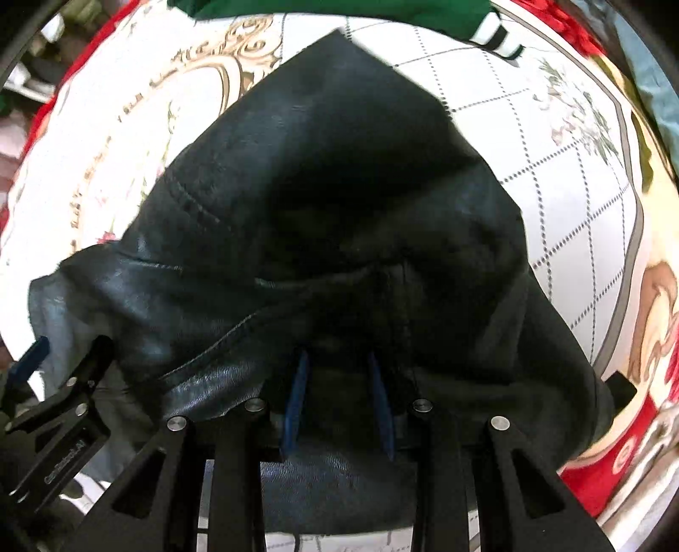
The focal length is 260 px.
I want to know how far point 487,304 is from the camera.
Roughly 0.097 meters.
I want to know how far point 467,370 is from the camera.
Roughly 0.097 meters.
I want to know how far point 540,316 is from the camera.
Roughly 0.094 meters.
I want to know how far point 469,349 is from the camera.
Roughly 0.097 meters.
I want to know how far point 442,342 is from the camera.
Roughly 0.098 meters.
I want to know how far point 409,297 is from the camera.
Roughly 0.100 meters.
